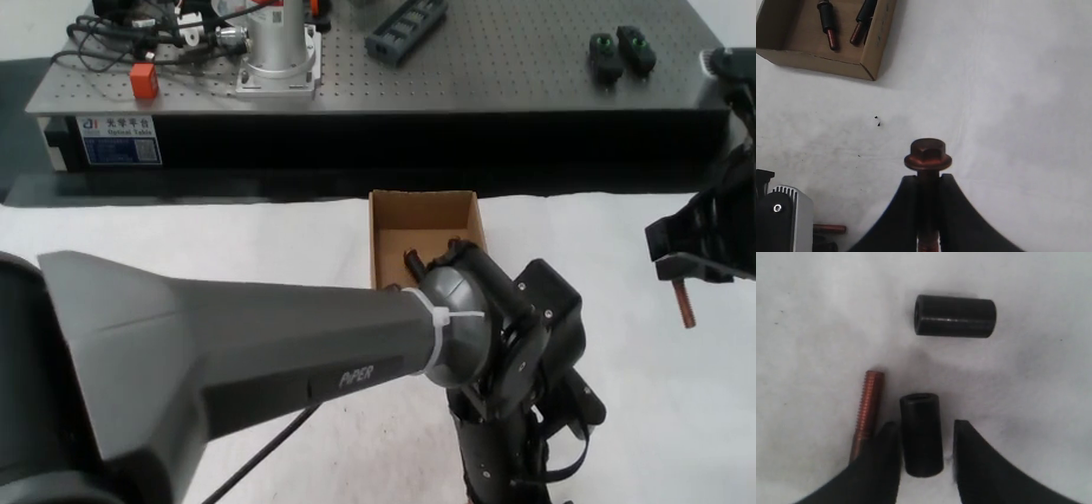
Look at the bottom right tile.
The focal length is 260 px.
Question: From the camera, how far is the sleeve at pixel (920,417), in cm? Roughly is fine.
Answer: 11 cm

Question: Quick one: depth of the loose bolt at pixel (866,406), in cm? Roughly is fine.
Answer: 11 cm

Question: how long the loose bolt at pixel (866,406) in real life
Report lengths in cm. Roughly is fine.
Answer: 3 cm

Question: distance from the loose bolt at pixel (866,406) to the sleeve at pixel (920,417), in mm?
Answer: 25 mm

